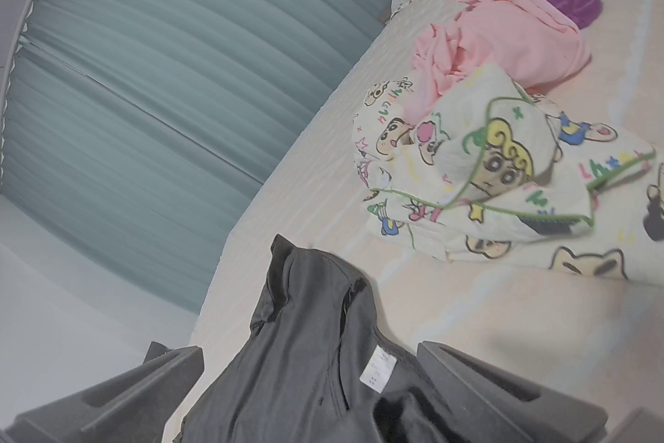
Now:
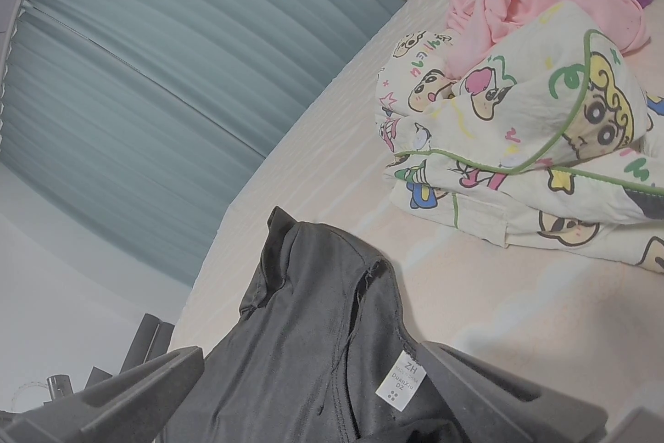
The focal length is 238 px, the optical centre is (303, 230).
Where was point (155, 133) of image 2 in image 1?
[155, 166]
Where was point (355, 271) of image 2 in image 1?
[342, 288]
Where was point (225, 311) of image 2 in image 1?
[236, 330]
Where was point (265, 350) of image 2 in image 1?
[274, 360]
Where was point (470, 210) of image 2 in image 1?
[420, 236]
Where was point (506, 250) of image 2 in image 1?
[450, 264]
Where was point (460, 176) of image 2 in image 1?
[410, 212]
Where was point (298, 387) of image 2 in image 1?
[303, 385]
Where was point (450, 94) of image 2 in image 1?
[408, 139]
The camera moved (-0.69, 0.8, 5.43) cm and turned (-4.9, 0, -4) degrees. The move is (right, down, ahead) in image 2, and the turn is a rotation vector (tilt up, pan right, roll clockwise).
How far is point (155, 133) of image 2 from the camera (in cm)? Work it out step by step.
Match in image 1: (155, 166)
Lens distortion: too large to triangulate
Depth by eye ~ 144.2 cm
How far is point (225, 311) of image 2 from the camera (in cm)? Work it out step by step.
Match in image 1: (236, 330)
Lens distortion: too large to triangulate
Depth by eye ~ 44.6 cm
